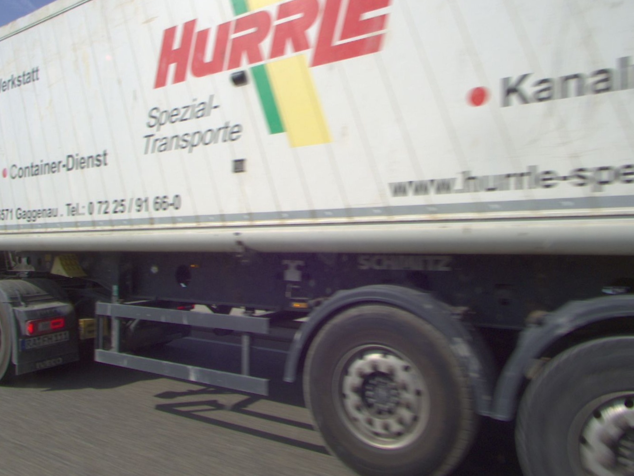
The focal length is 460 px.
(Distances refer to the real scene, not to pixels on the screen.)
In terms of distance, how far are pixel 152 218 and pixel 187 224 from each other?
342mm

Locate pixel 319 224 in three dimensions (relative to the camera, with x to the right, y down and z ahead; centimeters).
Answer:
(1, -9, 314)

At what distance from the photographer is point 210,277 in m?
4.06

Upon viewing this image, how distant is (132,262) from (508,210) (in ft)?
12.7

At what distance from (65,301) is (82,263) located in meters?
1.28

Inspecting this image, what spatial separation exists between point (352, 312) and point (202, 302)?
1.52 metres

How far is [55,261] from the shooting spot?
19.6ft

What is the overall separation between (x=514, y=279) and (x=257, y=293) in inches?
74.9

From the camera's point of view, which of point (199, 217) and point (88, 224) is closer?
point (199, 217)

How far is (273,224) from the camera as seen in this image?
10.5 ft

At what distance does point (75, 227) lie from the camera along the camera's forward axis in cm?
419

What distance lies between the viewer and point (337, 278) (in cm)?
328

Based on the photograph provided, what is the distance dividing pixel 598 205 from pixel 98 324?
13.7ft

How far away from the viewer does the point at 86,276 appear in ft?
18.0

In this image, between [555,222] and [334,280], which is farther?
[334,280]

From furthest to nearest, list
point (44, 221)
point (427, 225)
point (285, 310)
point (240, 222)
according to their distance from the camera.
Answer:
1. point (44, 221)
2. point (285, 310)
3. point (240, 222)
4. point (427, 225)

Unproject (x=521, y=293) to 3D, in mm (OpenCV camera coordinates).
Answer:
(1305, 342, 3031)

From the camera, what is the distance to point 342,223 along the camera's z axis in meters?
3.07

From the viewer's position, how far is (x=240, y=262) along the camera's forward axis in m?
3.76

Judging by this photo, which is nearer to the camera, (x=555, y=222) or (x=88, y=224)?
(x=555, y=222)

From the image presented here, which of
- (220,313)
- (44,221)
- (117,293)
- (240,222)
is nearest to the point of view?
(240,222)

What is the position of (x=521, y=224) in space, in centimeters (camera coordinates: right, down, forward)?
(117, -8, 273)

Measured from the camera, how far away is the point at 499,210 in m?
2.80
